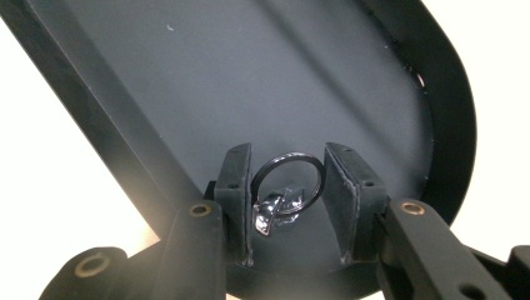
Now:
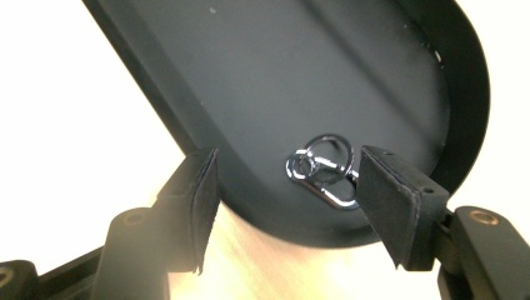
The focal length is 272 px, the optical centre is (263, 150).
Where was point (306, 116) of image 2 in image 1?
[278, 149]
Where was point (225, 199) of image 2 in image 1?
hidden
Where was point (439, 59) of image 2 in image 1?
[422, 83]
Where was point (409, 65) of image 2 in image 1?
[390, 90]
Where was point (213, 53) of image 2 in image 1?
[171, 77]
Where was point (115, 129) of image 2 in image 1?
[61, 166]
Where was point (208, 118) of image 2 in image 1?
[167, 152]
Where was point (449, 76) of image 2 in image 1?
[432, 104]
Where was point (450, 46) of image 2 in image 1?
[434, 73]
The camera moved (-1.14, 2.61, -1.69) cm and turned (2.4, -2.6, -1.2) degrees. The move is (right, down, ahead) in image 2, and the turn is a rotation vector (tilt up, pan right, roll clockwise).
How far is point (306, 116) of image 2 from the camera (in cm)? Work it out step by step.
Same point in image 1: (278, 149)
Lens distortion: small
Without the rotation = (278, 149) rotated by (-2.4, 2.6, 1.2) degrees = (290, 161)
Disparity in y = 161 - 116 = 45 px
Pixels from centre = 161 - 150 = 11 px
Depth = (focal length * move down - pixels from centre * move ahead) / disparity = (272 * 2.61 - 11 * (-1.69)) / 45 = (709.92 - (-18.59)) / 45 = 728.51 / 45 = 16.2 cm
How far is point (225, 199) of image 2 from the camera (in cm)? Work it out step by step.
Same point in image 1: hidden, so can't triangulate
Depth: about 15.8 cm
